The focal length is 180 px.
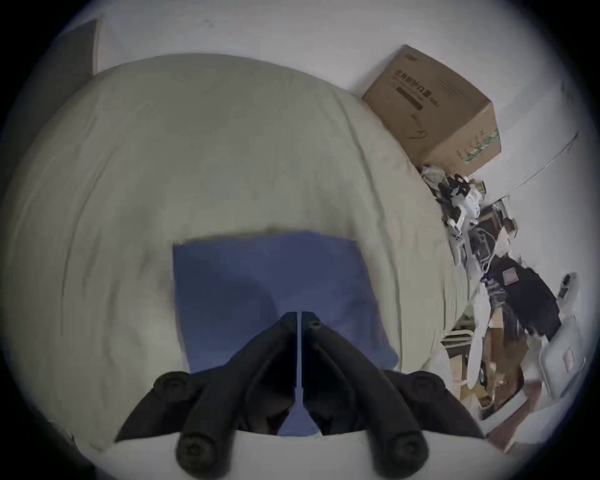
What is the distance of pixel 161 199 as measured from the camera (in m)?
0.16

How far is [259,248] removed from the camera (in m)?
0.19

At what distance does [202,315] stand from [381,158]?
55.1cm

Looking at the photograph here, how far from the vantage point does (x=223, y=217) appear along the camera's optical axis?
0.19 metres

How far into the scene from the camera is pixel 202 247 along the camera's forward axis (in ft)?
0.54

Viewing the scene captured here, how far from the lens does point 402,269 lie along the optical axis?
29.0cm

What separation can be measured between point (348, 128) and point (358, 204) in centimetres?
30.3

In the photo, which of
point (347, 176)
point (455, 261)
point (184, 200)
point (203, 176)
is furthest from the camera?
point (455, 261)

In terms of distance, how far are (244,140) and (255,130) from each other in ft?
0.13

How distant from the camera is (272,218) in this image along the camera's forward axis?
0.706ft

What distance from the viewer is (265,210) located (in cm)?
21.6

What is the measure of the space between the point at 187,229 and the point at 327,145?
32.0cm

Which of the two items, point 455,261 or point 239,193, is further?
point 455,261

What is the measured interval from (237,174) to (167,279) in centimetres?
15.8

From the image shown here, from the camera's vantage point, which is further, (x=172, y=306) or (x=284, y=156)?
(x=284, y=156)

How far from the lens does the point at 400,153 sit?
23.11 inches

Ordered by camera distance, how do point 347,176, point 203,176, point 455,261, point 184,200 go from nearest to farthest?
point 184,200
point 203,176
point 347,176
point 455,261

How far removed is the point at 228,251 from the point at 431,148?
2.671 feet

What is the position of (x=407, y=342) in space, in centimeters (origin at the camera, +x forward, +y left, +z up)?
(23.5, -18.3, -17.3)

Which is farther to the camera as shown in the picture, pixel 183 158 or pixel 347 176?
pixel 347 176

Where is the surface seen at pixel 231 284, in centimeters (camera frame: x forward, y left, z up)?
(16.1, 6.7, -4.3)

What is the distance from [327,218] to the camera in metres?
0.26

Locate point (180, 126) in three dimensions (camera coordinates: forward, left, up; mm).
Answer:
(210, 198, 190)
